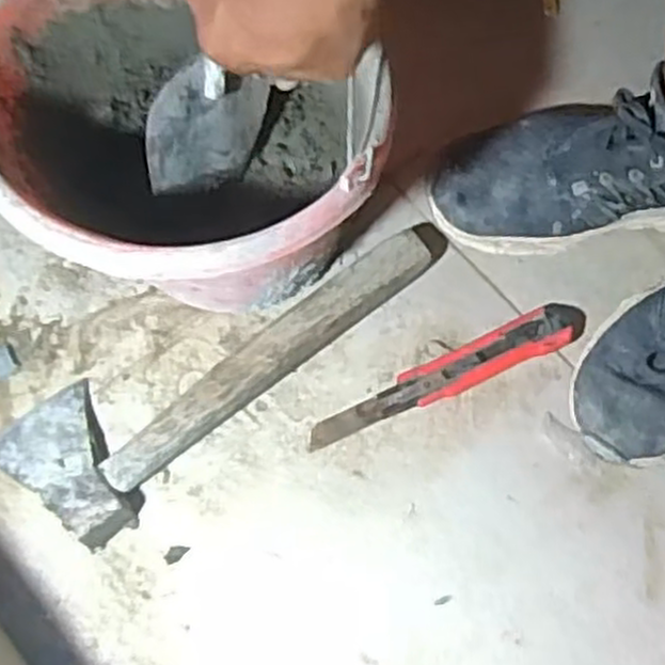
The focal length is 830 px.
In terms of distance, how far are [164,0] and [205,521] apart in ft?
1.154

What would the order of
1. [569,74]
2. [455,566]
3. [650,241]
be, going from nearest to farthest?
[455,566]
[650,241]
[569,74]

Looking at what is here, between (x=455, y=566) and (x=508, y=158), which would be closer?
(x=455, y=566)

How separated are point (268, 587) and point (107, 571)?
108 mm

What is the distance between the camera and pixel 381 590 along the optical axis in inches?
21.60

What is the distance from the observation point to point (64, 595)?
579 millimetres

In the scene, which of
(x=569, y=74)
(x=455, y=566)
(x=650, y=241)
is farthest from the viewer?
(x=569, y=74)

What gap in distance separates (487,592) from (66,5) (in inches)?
18.36

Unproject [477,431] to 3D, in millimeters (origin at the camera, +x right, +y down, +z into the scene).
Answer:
(105, 71, 581)

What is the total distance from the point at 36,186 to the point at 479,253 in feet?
0.984

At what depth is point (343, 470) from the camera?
0.586m

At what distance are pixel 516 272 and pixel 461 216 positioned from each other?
61 millimetres

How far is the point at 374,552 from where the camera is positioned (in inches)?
22.01

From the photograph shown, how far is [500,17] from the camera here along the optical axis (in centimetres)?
71.1

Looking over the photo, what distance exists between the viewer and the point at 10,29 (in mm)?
561

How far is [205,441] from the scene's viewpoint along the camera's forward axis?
23.93 inches

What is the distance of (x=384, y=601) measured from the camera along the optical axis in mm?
546

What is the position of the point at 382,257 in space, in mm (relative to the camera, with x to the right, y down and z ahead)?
(40, -53, 612)

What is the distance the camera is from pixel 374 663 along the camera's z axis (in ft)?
1.749

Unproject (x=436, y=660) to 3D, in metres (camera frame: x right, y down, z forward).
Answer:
(0.069, 0.214, 0.529)

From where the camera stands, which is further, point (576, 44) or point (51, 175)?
point (576, 44)

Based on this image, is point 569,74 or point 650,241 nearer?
point 650,241

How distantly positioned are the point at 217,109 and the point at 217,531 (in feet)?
0.905
